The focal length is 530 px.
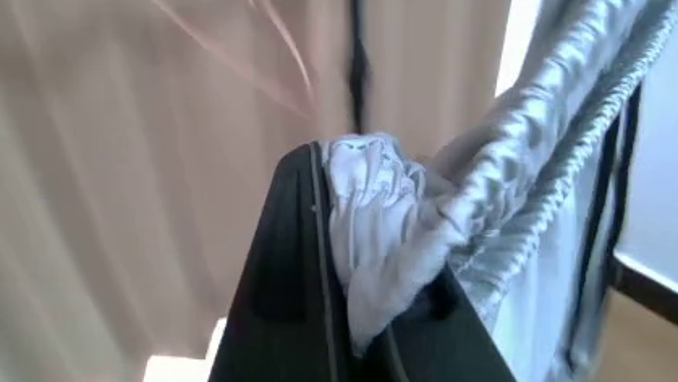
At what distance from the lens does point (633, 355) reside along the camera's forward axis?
1.291m

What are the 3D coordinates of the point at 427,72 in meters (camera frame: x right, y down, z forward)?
(0.196, -0.273, 1.229)

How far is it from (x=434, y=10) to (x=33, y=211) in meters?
0.890

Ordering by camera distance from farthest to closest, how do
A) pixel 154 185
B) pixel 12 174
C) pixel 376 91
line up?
pixel 376 91, pixel 154 185, pixel 12 174

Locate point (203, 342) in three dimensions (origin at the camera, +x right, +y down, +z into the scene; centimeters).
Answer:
(-31.2, 34.2, 116.6)

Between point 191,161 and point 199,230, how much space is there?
6.13 inches

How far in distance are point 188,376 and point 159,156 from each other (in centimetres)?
56.5

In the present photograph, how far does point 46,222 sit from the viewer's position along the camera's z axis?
820mm

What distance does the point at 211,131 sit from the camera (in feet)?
3.080

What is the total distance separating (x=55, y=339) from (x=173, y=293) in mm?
233

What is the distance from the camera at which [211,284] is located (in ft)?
3.609

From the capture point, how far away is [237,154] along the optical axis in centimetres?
99.7

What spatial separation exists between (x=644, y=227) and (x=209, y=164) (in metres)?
1.066

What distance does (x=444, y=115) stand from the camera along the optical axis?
52.59 inches

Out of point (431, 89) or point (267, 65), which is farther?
point (431, 89)

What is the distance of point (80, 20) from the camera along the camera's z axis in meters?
0.722

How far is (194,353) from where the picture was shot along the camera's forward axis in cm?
116.7

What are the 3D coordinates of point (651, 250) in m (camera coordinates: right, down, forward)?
(0.751, 0.143, 1.351)

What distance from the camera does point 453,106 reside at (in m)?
1.341

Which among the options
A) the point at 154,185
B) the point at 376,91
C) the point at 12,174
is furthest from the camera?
the point at 376,91

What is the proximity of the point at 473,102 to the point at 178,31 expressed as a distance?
839 mm

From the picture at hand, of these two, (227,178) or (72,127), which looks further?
(227,178)
